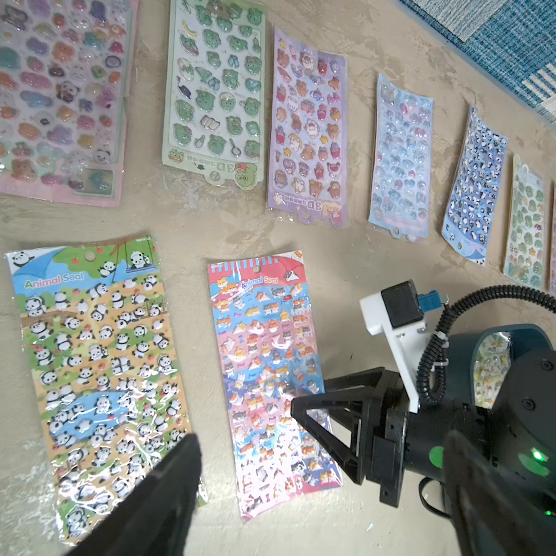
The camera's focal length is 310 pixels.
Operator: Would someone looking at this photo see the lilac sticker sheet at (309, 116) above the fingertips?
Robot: Yes.
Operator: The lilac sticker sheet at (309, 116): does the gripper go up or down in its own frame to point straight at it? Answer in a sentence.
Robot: In the end effector's frame, pointing straight at the lilac sticker sheet at (309, 116) requires the gripper to move up.
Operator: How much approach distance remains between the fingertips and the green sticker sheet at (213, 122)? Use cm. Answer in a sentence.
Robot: The forward offset of the green sticker sheet at (213, 122) from the gripper's fingertips along the tool axis is 27.4 cm.
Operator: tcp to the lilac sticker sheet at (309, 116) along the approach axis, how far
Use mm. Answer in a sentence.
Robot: Only counting the approach direction, the lilac sticker sheet at (309, 116) is forward of the fingertip plane by 332 mm.
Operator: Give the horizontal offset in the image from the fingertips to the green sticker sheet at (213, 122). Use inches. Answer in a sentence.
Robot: Relative to the jaws, the side-to-side position of the green sticker sheet at (213, 122) is 4.3 in to the left.
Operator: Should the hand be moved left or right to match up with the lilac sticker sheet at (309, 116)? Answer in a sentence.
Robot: With the gripper as reference, the lilac sticker sheet at (309, 116) sits to the left.
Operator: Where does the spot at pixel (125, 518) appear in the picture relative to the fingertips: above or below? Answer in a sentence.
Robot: In the picture, the spot at pixel (125, 518) is below the fingertips.
